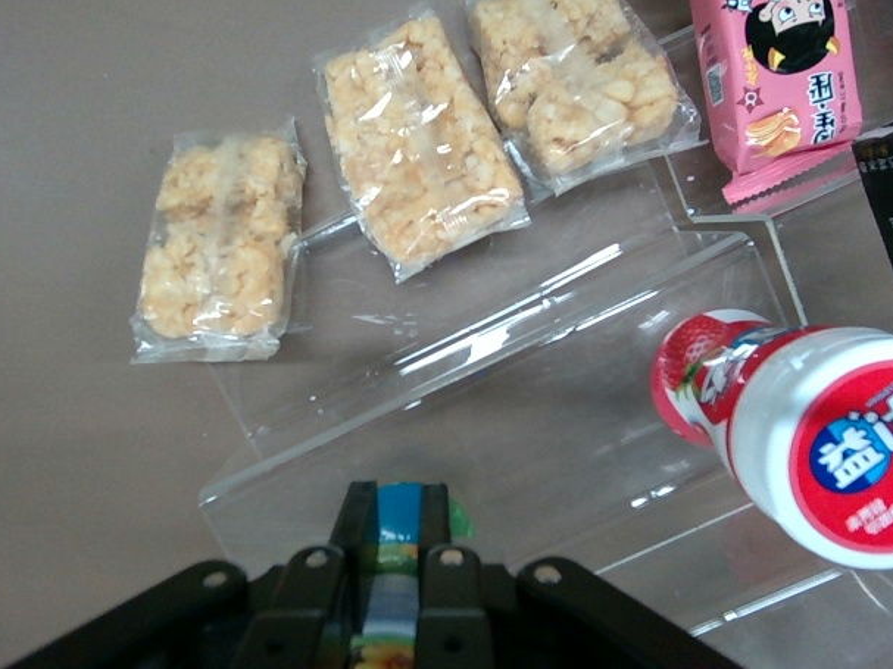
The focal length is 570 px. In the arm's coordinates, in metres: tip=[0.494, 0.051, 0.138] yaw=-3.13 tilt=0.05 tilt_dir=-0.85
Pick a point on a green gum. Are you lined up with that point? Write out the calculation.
Green gum: pixel (399, 555)
Spot straight below the gripper: (403, 511)
Offset right in the image: about 0.001 m
Offset up in the image: about 0.000 m
Image right, in the arm's axes = (cos(yaw), sin(yaw)) = (cos(-3.13), sin(-3.13)) = (-1.000, -0.012)
Image up, in the arm's axes = (-sin(yaw), cos(yaw)) = (0.012, -1.000)
Move = offset right * image right + offset up * image up = 0.001 * (-1.000, -0.012) + 0.000 * (0.012, -1.000) = (-0.001, 0.000) m
Goal = tip + move = (0.494, 0.051) + (-0.001, 0.000) = (0.493, 0.051) m
Length of the move = sqrt((-0.001)^2 + 0.000^2) = 0.001 m
Lined up (within 0.02 m)? 0.001 < 0.02, so yes
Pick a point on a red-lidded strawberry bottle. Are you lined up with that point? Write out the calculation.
Red-lidded strawberry bottle: pixel (815, 449)
Spot straight below the gripper: (403, 511)
Offset right in the image: about 0.096 m
Offset up in the image: about 0.024 m
Image right, in the arm's axes = (cos(yaw), sin(yaw)) = (cos(-3.13), sin(-3.13)) = (-1.000, -0.012)
Image up, in the arm's axes = (-sin(yaw), cos(yaw)) = (0.012, -1.000)
Move = offset right * image right + offset up * image up = 0.096 * (-1.000, -0.012) + 0.024 * (0.012, -1.000) = (-0.096, -0.025) m
Goal = tip + move = (0.494, 0.051) + (-0.096, -0.025) = (0.398, 0.026) m
Length of the move = sqrt((-0.096)^2 + (-0.025)^2) = 0.099 m
Lined up (within 0.02 m)? 0.099 >= 0.02, so no
